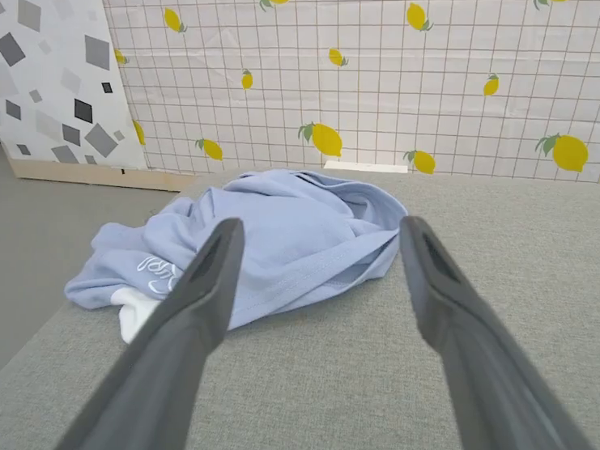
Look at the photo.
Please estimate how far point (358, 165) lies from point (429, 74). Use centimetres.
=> 28.3
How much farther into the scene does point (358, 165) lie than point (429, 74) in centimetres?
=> 16.2
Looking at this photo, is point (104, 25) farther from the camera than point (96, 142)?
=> No
